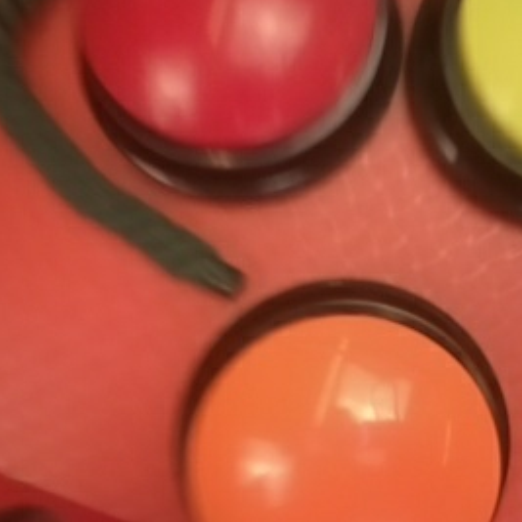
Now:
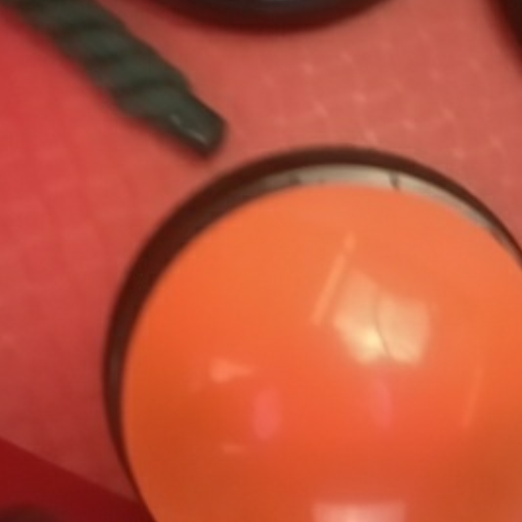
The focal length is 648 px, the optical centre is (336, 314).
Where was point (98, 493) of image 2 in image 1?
out of view
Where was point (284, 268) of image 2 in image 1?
[291, 378]
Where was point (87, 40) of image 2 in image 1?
[142, 233]
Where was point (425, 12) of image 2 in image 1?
[376, 169]
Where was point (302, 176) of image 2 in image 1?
[297, 311]
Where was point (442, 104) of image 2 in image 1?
[398, 233]
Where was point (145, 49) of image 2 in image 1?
[182, 232]
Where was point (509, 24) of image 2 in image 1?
[440, 166]
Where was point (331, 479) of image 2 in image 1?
[341, 518]
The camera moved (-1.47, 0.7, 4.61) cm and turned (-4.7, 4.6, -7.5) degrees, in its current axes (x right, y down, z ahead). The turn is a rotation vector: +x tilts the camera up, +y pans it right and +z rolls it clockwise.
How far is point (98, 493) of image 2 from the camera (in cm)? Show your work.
Same point in image 1: out of view, so can't triangulate
Estimated depth ~ 12.6 cm
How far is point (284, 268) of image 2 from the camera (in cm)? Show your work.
Same point in image 1: (291, 378)
Lens distortion: small
Corrected for the turn = (291, 378) rotated by (4.7, -4.6, 7.5) degrees = (234, 315)
Shift in x = 234 - 284 = -50 px
Pixels from centre = 234 - 336 = -102 px
Depth = (focal length * move right - pixels from centre * move ahead) / shift = (648 * (-1.47) - (-102) * 4.61) / (-50) = (-952.56 - (-470.22)) / (-50) = -482.34 / (-50) = 9.6 cm
